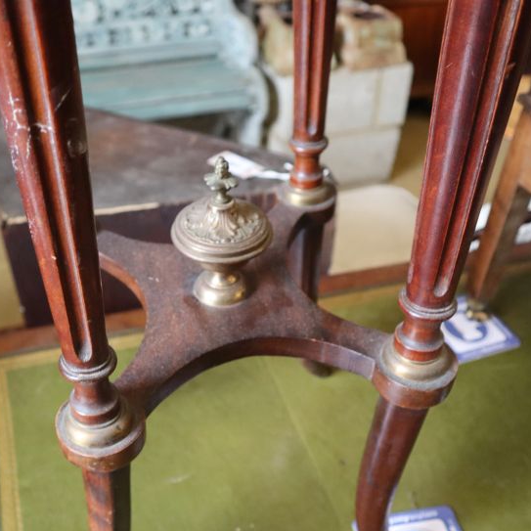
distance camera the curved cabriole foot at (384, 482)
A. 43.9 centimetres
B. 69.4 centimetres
B. 69.4 centimetres
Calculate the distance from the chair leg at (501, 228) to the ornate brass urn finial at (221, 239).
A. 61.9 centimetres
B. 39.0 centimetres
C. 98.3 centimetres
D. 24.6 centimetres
B. 39.0 centimetres
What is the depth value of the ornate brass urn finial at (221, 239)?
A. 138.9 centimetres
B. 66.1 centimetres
B. 66.1 centimetres
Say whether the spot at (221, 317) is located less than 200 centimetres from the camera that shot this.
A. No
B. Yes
B. Yes
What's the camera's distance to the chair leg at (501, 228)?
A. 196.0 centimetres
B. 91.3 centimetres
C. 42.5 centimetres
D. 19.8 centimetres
B. 91.3 centimetres
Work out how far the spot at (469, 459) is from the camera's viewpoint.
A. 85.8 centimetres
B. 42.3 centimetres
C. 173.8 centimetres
A. 85.8 centimetres
